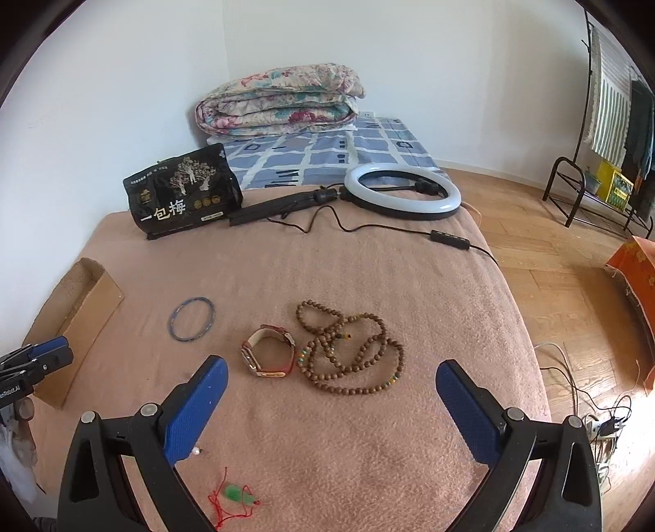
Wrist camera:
Question: the camera and the surface at <132, 303> more than 14cm apart?
Answer: Yes.

Question: Distance of the surface at <475, 156> from the lens? (in cm) Number only.
Answer: 133.9

Question: Give me the direct distance from the surface at <475, 156> to the surface at <202, 293>. (in cm) Number only.
Answer: 178.2

Question: The surface at <461, 281> is how far from the camera? (in cm) Number only.
Answer: 32.1

